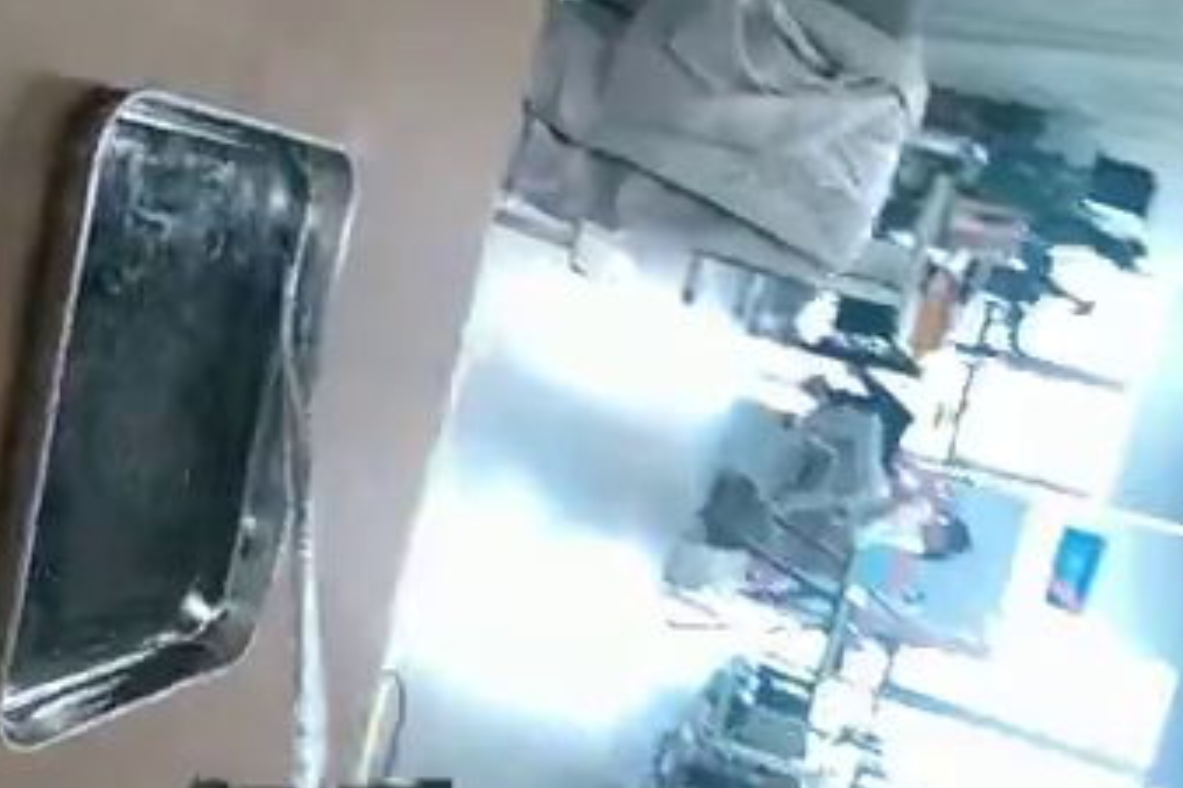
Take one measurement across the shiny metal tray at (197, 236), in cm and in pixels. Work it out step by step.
Physical size ≈ 26.9 cm
Edge pixels: (93, 723), (221, 113)
Apparent size = sqrt((221 - 93)^2 + (723 - 113)^2) = 623 px
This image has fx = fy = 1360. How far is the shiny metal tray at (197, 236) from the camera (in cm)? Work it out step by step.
Distance = focal length * physical size / apparent size = 1360 * 26.9 / 623 = 58.7 cm
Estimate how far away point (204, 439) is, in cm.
63.8
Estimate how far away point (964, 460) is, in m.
6.19
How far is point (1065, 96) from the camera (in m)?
5.71
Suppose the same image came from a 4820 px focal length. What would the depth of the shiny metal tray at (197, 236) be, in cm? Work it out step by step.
Distance = focal length * physical size / apparent size = 4820 * 26.9 / 623 = 208.1 cm
